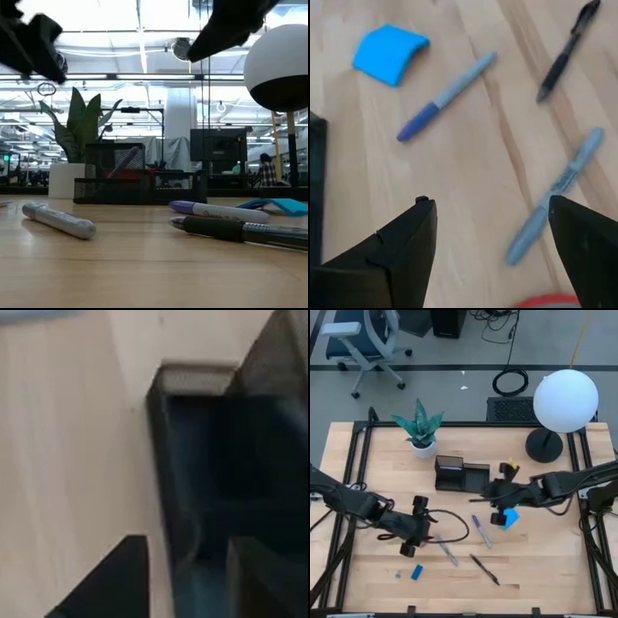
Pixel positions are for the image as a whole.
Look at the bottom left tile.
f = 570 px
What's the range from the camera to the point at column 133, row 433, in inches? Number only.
14.0
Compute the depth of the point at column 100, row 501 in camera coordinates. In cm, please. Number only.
32.8
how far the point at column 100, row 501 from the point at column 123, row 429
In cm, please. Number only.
5.2
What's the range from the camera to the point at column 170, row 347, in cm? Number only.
39.6
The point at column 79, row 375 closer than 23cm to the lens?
no
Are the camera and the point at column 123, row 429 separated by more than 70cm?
no
